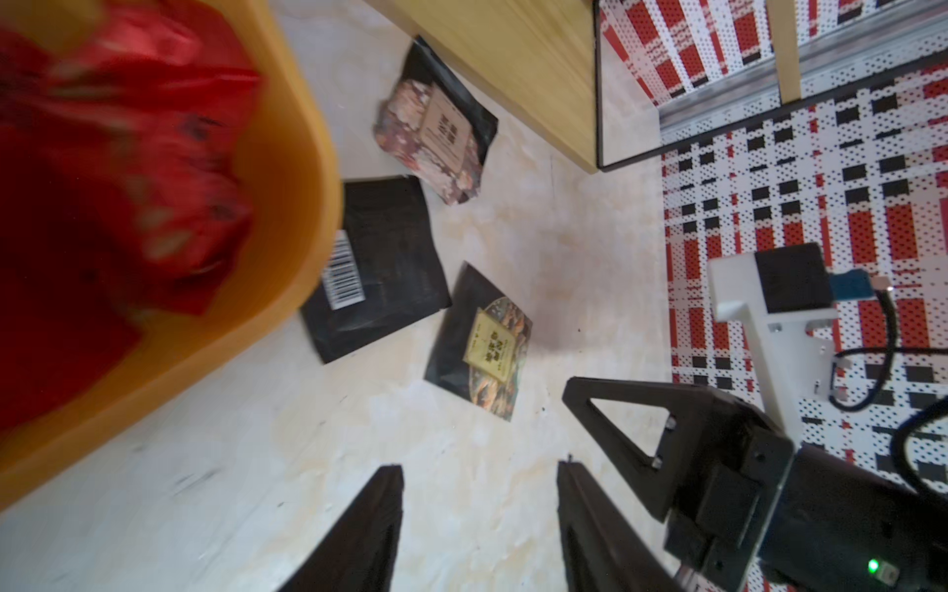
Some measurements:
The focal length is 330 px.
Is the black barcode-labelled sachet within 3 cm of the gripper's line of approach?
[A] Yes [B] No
[B]
